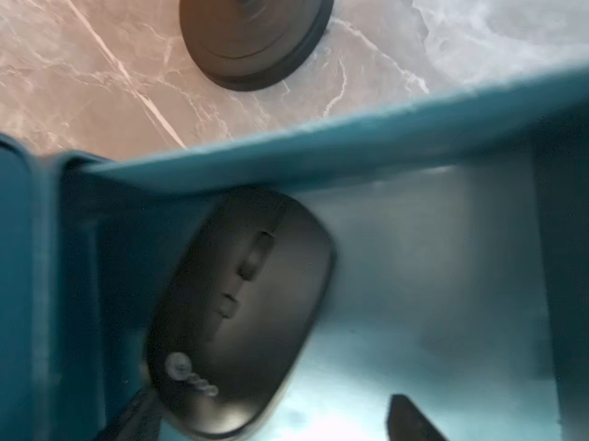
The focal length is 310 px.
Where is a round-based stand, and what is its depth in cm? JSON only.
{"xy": [255, 14], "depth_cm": 20.6}
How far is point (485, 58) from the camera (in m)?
0.177
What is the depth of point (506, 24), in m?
0.174
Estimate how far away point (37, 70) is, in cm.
30.1
